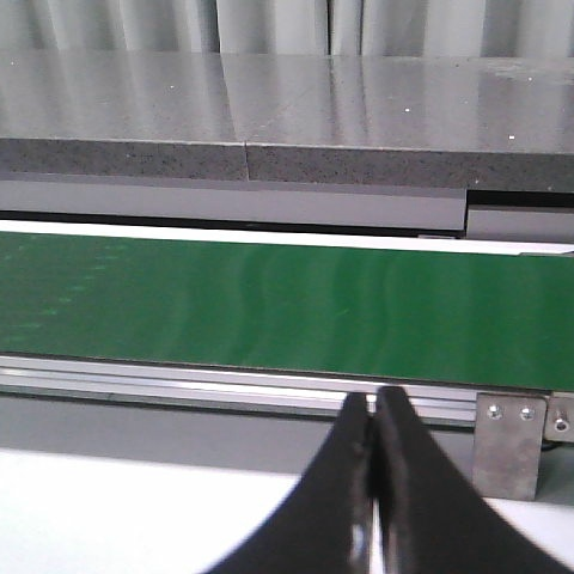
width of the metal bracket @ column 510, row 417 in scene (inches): 1.3
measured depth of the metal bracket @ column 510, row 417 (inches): 11.6
